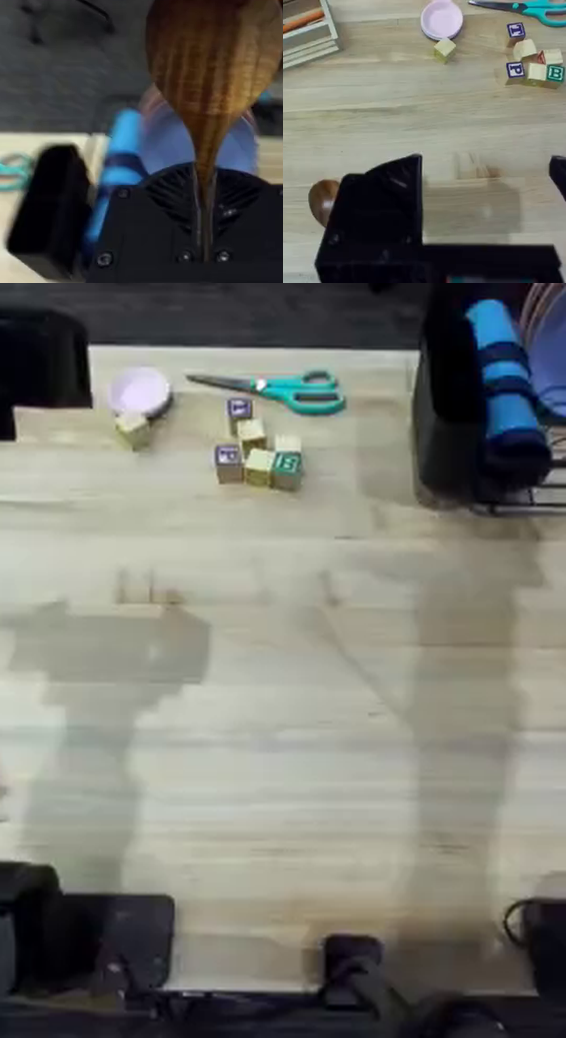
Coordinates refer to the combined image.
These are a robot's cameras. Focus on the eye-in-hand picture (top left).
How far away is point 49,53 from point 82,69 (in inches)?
12.39

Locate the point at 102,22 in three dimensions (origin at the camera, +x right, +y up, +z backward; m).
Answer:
(-0.302, 0.942, -2.659)

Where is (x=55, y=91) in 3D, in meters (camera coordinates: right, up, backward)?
(-0.526, 0.312, -2.152)

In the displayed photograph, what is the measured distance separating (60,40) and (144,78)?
78.7cm

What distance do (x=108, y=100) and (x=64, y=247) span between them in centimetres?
165.3

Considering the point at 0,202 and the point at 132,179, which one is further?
the point at 0,202

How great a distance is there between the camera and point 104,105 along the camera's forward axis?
200.4 cm

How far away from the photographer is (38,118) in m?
1.997

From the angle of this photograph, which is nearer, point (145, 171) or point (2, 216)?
point (145, 171)

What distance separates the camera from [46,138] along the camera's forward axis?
2.178ft

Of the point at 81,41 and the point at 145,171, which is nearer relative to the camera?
the point at 145,171

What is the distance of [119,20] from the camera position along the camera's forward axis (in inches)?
104.16

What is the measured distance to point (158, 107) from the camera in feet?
1.522

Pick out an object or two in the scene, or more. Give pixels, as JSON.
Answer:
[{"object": "wooden spoon", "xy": [215, 52]}]

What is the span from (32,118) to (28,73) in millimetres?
455

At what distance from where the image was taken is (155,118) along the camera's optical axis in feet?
1.510

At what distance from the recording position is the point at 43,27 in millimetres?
2668

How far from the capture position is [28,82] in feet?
7.333
